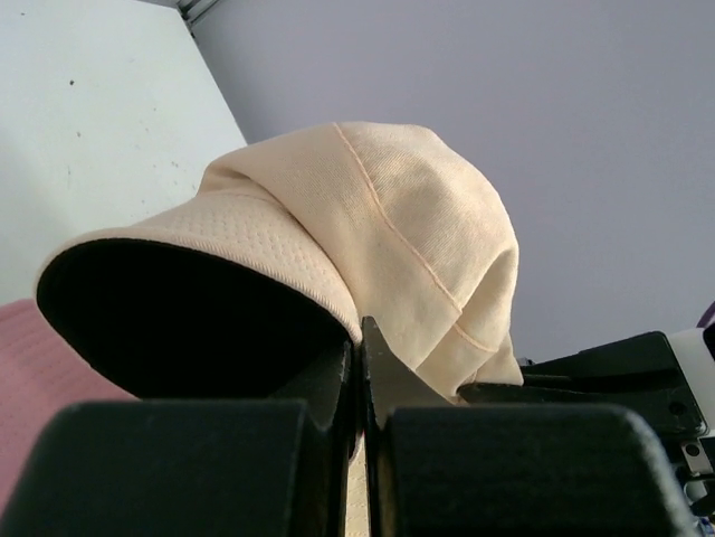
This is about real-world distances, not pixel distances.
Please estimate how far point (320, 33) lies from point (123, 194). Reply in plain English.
I get 42.1cm.
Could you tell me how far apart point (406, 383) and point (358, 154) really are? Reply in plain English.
I get 9.1cm.
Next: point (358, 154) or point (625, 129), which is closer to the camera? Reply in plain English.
Point (358, 154), by the look of it.
